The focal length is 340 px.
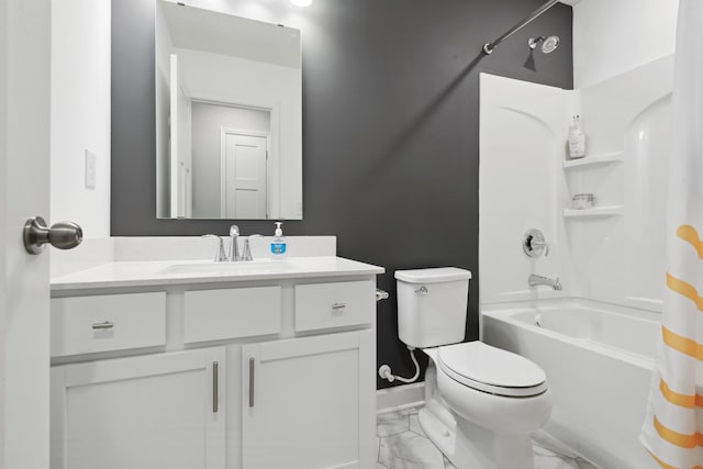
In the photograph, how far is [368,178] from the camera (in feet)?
5.99

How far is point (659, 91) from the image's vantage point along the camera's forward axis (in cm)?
186

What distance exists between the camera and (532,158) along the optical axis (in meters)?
2.20

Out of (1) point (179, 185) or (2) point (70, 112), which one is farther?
(1) point (179, 185)

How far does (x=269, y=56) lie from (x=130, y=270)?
1.14 meters

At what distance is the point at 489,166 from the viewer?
2090 millimetres

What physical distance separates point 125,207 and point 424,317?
1437mm

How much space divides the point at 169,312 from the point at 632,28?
2855 mm

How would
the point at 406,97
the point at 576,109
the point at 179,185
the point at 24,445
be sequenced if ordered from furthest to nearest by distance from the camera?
the point at 576,109 → the point at 406,97 → the point at 179,185 → the point at 24,445

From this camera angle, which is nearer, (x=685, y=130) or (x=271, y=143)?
(x=685, y=130)

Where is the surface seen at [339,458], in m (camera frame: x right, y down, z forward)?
(-0.04, 0.79, 1.21)

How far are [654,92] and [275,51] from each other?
6.72 feet

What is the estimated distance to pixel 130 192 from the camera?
1.46m

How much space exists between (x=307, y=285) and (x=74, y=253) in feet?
2.44

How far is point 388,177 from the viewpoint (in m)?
1.87

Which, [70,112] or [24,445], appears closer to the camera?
[24,445]

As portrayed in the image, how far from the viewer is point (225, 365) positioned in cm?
106

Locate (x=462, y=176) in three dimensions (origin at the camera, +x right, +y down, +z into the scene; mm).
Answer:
(663, -346, 2039)

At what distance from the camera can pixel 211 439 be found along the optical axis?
1.04 metres

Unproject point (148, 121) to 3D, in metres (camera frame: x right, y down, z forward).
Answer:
(-0.87, -0.49, 1.48)

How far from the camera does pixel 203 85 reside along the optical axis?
155 centimetres

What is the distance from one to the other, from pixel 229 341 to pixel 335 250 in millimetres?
772

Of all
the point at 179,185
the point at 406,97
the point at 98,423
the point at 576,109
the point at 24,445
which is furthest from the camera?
the point at 576,109
